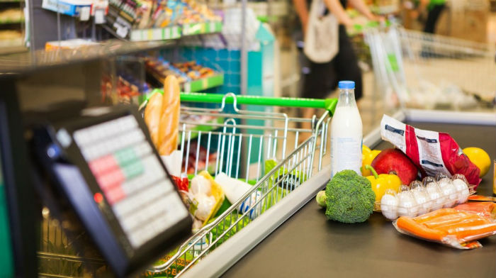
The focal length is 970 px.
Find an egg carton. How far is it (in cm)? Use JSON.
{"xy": [425, 196], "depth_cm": 225.8}
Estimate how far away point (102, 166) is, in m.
1.510
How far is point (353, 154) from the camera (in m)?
2.392
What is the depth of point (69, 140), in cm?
148.0
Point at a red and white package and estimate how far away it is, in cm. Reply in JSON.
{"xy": [429, 149], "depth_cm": 241.4}
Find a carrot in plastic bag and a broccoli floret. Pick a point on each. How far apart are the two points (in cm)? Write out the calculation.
Carrot in plastic bag: at (448, 219), depth: about 216.0 cm
Broccoli floret: at (349, 198), depth: about 220.6 cm
Gap in the image plane: about 22.0 cm
Depth gap = 220.6 - 216.0 = 4.6 cm
Total distance = sqrt(gap in the image plane^2 + depth gap^2) = sqrt(22.0^2 + 4.6^2) = 22.5 cm
